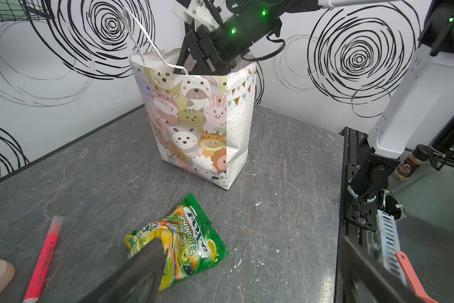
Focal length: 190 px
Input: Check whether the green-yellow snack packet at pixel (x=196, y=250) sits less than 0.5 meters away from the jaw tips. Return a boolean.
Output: True
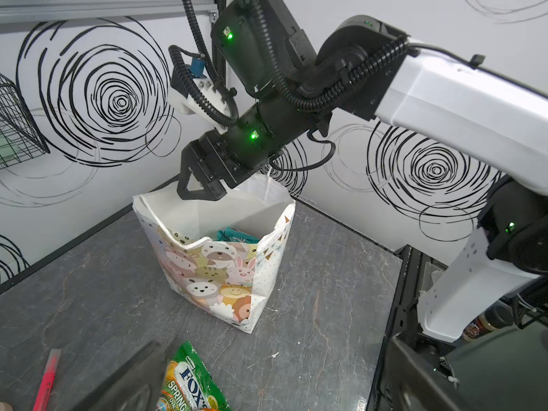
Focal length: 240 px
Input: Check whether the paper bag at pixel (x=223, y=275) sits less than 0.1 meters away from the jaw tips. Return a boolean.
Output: False
